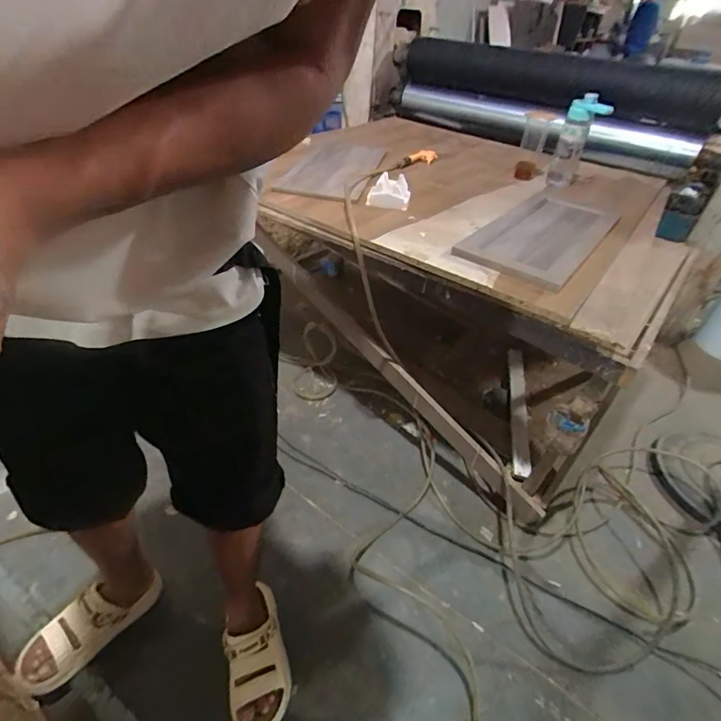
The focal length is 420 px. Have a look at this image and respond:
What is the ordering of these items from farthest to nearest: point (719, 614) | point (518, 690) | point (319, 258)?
point (319, 258)
point (719, 614)
point (518, 690)

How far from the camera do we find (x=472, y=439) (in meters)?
1.092

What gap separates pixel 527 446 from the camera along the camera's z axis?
3.896ft

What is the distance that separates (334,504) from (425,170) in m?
1.139

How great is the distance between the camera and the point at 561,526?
43.42 inches

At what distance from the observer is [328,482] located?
1.179 m

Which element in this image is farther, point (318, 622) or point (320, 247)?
point (320, 247)

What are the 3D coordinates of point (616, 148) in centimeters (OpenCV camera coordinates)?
(109.6, -91.0, 178.8)

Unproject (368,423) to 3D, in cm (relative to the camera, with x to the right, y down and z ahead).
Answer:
(2.7, 20.9, 138.7)

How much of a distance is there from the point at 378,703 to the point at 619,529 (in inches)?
29.91

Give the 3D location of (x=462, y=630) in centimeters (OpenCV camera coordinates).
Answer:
(23.1, 61.0, 94.2)

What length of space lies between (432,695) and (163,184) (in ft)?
3.425

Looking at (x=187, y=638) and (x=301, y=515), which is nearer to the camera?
(x=187, y=638)

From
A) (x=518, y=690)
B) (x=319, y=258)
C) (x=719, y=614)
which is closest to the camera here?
(x=518, y=690)

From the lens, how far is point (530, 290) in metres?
0.802

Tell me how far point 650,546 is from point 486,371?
2.173ft

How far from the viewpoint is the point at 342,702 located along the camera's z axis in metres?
0.865

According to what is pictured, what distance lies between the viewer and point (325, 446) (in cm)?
126.5

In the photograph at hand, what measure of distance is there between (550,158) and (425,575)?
1245 mm

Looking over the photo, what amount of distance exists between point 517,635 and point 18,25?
3.868 ft

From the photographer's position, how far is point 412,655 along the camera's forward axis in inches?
35.84

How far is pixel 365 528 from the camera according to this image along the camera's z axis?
1.102 m
